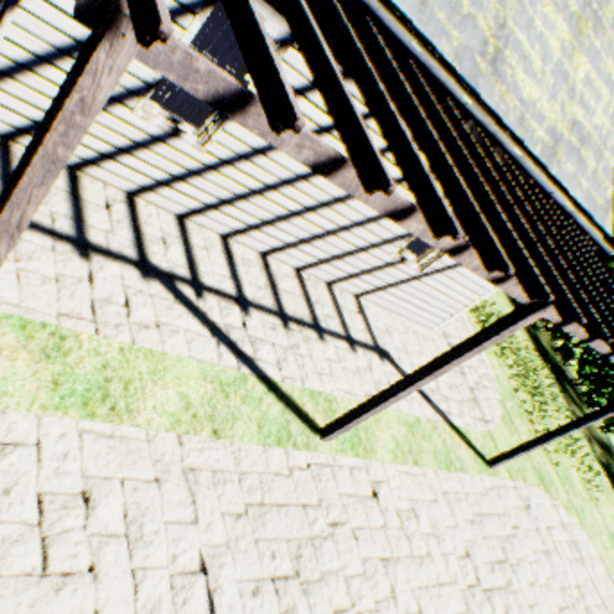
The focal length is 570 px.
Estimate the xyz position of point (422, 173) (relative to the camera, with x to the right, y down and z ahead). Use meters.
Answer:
(0.79, -0.91, 4.44)

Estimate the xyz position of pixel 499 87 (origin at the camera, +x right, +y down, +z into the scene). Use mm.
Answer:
(2303, -2610, 8004)

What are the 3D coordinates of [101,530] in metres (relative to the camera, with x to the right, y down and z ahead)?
(-1.66, 1.80, 4.26)

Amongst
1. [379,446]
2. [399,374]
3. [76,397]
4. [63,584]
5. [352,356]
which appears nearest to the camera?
[63,584]

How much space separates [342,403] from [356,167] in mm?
5017

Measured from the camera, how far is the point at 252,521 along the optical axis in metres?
5.56

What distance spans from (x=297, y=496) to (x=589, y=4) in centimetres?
815

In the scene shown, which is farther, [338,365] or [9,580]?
[338,365]

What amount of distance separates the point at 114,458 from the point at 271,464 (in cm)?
207

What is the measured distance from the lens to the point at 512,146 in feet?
28.5

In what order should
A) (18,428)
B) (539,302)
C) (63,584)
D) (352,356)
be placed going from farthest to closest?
(352,356), (539,302), (18,428), (63,584)

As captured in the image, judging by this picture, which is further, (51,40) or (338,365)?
(338,365)

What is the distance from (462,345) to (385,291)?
15.1ft

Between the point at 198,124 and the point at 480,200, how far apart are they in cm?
356

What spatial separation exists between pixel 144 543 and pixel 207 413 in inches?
70.2

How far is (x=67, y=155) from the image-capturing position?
3.01 metres

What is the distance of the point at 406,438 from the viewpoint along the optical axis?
29.7 feet

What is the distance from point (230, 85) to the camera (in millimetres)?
3096

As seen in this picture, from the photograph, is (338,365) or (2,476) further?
(338,365)

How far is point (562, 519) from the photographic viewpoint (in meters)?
12.0

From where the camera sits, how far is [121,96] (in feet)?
20.9

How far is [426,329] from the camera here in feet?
41.0

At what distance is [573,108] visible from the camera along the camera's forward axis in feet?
31.4
